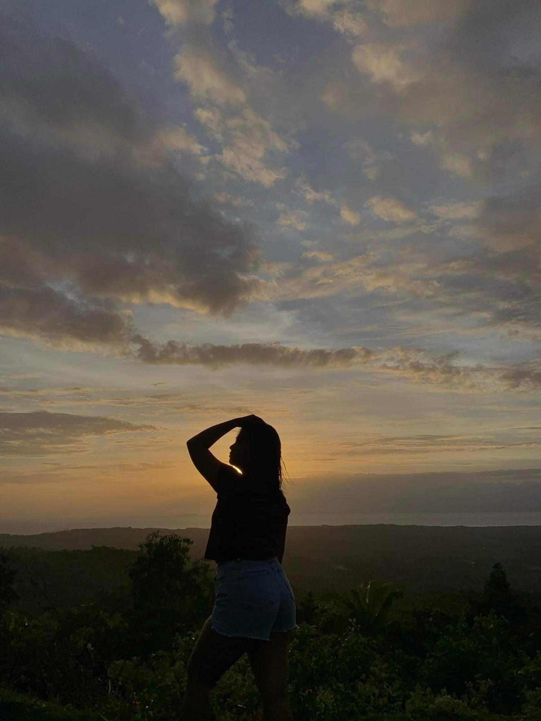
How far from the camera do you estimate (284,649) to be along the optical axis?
309 centimetres

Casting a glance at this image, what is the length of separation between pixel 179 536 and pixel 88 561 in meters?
40.3

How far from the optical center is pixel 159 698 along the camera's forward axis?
5.64m

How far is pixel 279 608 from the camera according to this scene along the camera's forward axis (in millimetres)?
3014

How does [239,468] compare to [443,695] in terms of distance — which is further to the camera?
[443,695]

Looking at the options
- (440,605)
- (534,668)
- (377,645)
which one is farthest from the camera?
(440,605)

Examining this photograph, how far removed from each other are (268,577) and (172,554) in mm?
29916

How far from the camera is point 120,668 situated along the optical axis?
6.53m

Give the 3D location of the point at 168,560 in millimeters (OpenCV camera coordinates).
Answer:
(-5686, 11181, 30453)

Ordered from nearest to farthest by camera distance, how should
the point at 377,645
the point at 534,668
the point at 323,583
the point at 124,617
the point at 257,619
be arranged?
the point at 257,619, the point at 534,668, the point at 377,645, the point at 124,617, the point at 323,583

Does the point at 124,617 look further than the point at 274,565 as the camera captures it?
Yes

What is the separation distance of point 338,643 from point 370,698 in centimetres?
93

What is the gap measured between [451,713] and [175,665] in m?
3.04

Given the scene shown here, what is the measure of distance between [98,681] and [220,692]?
1689 millimetres

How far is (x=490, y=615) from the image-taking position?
39.5 ft

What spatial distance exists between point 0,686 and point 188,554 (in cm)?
2728

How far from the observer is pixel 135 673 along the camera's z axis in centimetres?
641

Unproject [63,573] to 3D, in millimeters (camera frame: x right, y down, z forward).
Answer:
(-22582, 23250, 59469)

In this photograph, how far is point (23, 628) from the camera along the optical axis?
335 inches

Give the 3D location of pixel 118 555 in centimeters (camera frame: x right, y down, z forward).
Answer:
(-1972, 2523, 7062)

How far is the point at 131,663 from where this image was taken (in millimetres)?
6664

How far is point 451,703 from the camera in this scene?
19.0ft

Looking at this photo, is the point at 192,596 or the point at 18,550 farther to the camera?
the point at 18,550
